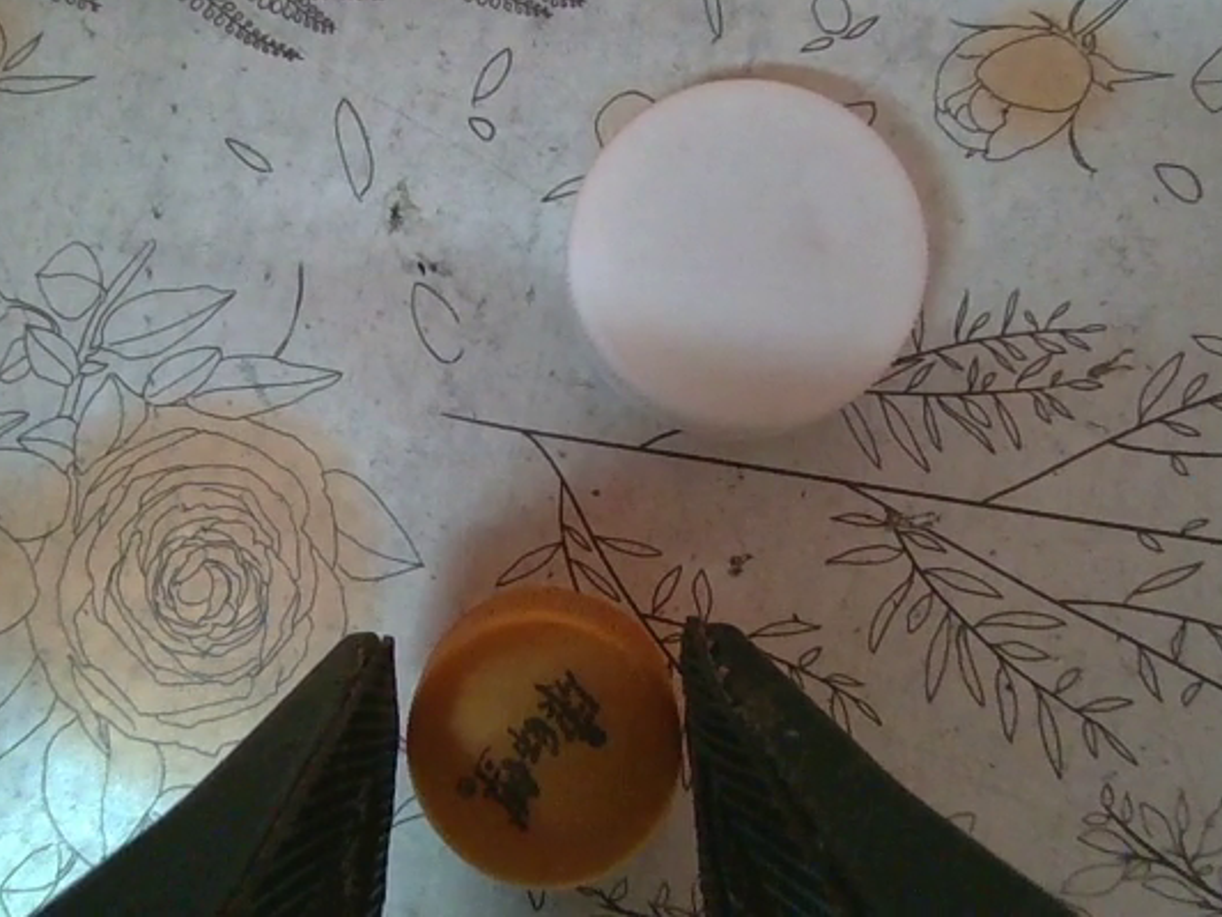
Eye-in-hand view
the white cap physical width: 3.8 cm.
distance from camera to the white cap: 9.7 cm.
